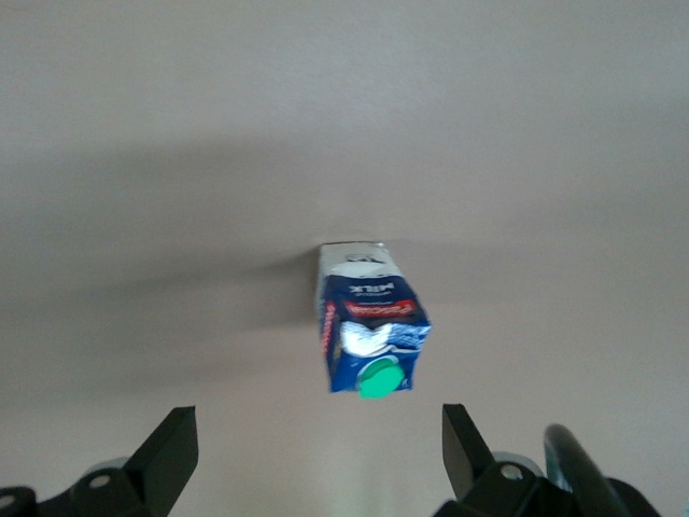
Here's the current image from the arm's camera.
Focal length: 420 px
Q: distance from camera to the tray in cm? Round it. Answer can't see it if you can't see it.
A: can't see it
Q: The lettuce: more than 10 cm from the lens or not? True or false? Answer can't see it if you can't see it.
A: can't see it
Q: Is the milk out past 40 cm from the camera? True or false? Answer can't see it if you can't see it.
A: False.
